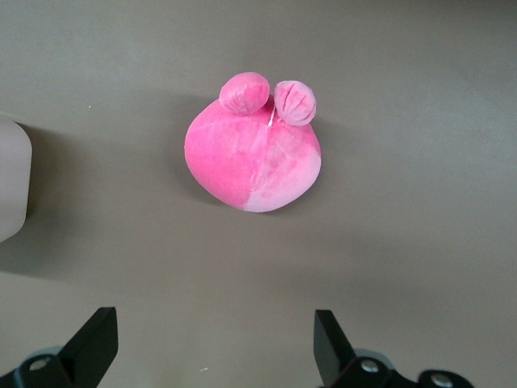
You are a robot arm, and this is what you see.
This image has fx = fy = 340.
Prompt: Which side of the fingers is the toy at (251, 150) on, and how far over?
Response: Right 2.5 cm

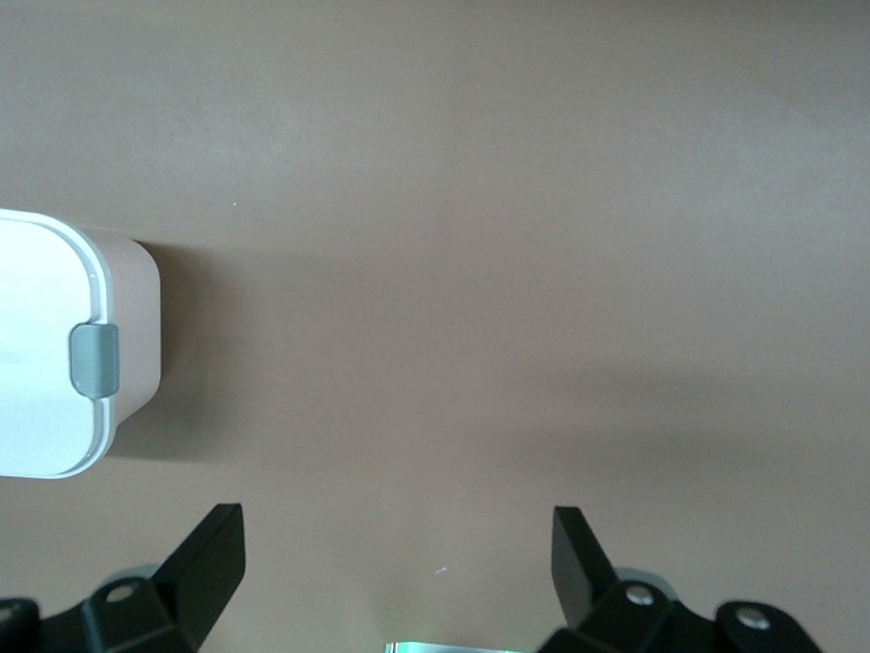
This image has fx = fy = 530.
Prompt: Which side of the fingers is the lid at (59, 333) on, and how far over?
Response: Left 29.7 cm

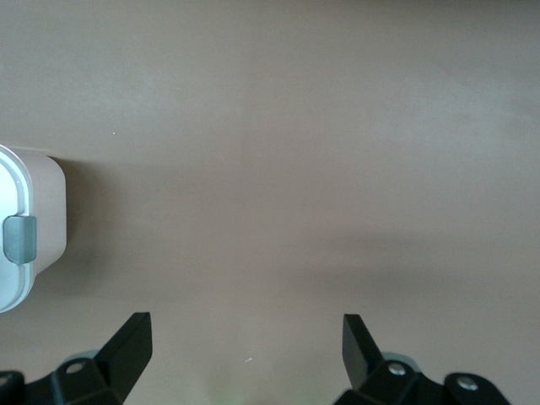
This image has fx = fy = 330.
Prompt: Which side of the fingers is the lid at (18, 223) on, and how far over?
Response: Left 30.5 cm

